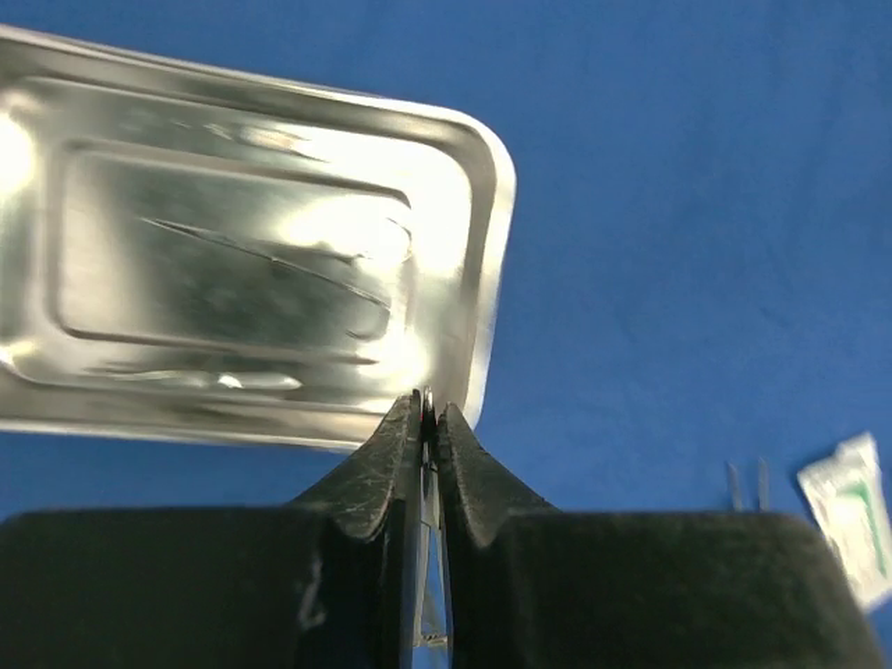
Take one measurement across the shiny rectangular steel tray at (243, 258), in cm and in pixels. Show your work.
Actual size ≈ 17.6 cm
Edges: (234, 439), (259, 79)
Size in the image = √((259 − 234)² + (439 − 79)²) = 361 px
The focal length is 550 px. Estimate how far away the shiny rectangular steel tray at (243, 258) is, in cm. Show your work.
Distance = focal length × actual size / size in the image = 550 × 17.6 / 361 = 26.8 cm
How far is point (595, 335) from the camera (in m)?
0.313
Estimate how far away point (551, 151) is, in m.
0.291
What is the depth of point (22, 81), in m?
0.241
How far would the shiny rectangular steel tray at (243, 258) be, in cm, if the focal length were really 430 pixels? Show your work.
Distance = focal length × actual size / size in the image = 430 × 17.6 / 361 = 21.0 cm
